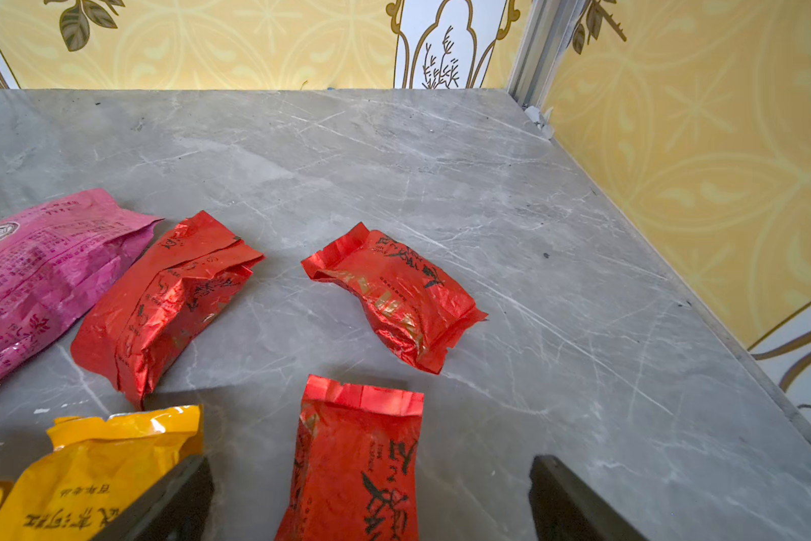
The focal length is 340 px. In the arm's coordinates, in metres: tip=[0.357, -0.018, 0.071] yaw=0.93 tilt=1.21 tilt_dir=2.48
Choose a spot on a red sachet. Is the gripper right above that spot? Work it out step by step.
Red sachet: at (420, 310)
Where the gripper would land: (354, 520)
Gap right in the image ≈ 0.030 m
Gap up in the image ≈ 0.081 m
Image right, in the arm's axes = (cos(yaw), sin(yaw)) = (cos(0.93), sin(0.93)) = (0.598, 0.802)
Image up, in the arm's axes = (-sin(yaw), cos(yaw)) = (-0.802, 0.598)
Move = gap right × image right + gap up × image up = 0.030 × (0.598, 0.802) + 0.081 × (-0.802, 0.598) = (-0.047, 0.072) m
Target = tip + move = (0.357, -0.018) + (-0.047, 0.072) = (0.310, 0.054) m
Distance to move = √((-0.047)² + 0.072²) = 0.086 m
Lined up (within 0.02 m)? 0.086 ≥ 0.02, so no
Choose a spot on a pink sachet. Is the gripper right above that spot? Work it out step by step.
Pink sachet: at (4, 290)
Where the gripper would land: (354, 520)
Gap right in the image ≈ -0.167 m
Gap up in the image ≈ 0.074 m
Image right, in the arm's axes = (cos(yaw), sin(yaw)) = (cos(0.93), sin(0.93)) = (0.598, 0.802)
Image up, in the arm's axes = (-sin(yaw), cos(yaw)) = (-0.802, 0.598)
Move = gap right × image right + gap up × image up = -0.167 × (0.598, 0.802) + 0.074 × (-0.802, 0.598) = (-0.159, -0.090) m
Target = tip + move = (0.357, -0.018) + (-0.159, -0.090) = (0.198, -0.108) m
Distance to move = √((-0.159)² + (-0.090)²) = 0.183 m
Lined up (within 0.02 m)? 0.183 ≥ 0.02, so no
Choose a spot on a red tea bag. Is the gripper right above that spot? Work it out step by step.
Red tea bag: at (180, 285)
Where the gripper would land: (354, 520)
Gap right in the image ≈ -0.088 m
Gap up in the image ≈ 0.079 m
Image right, in the arm's axes = (cos(yaw), sin(yaw)) = (cos(0.93), sin(0.93)) = (0.598, 0.802)
Image up, in the arm's axes = (-sin(yaw), cos(yaw)) = (-0.802, 0.598)
Move = gap right × image right + gap up × image up = -0.088 × (0.598, 0.802) + 0.079 × (-0.802, 0.598) = (-0.116, -0.023) m
Target = tip + move = (0.357, -0.018) + (-0.116, -0.023) = (0.241, -0.041) m
Distance to move = √((-0.116)² + (-0.023)²) = 0.118 m
Lined up (within 0.02 m)? 0.118 ≥ 0.02, so no
